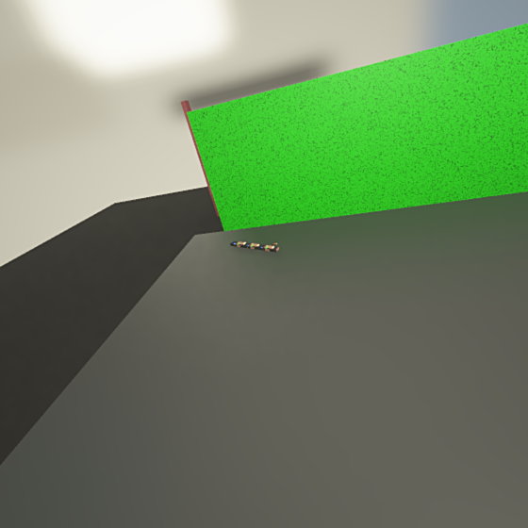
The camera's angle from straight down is 60 deg.
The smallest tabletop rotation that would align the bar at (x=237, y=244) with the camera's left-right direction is 34 deg.
